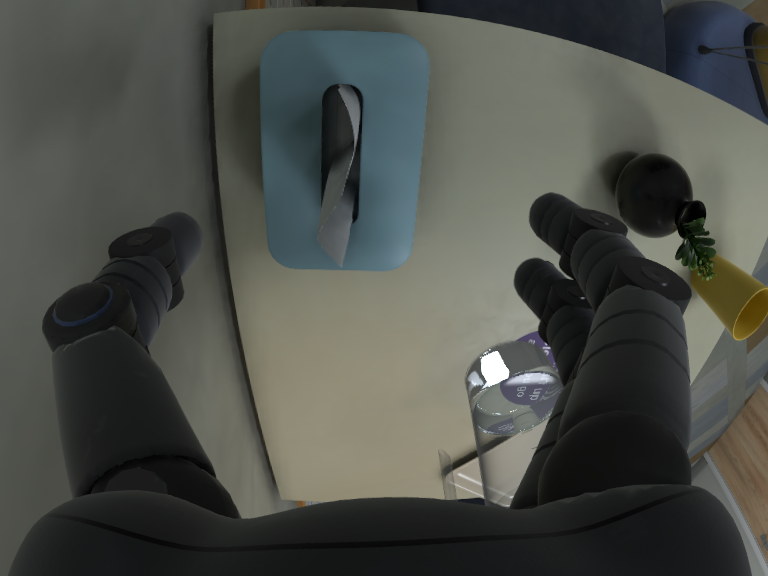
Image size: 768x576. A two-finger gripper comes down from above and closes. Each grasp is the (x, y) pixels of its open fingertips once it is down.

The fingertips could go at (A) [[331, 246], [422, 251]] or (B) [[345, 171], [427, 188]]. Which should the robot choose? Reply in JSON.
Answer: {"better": "B", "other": "finger_hits_object"}

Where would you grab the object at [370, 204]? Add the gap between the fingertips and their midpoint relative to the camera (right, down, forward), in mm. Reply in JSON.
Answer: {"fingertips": [[255, 148], [340, 148]], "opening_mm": 61, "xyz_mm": [-61, -99, 261]}

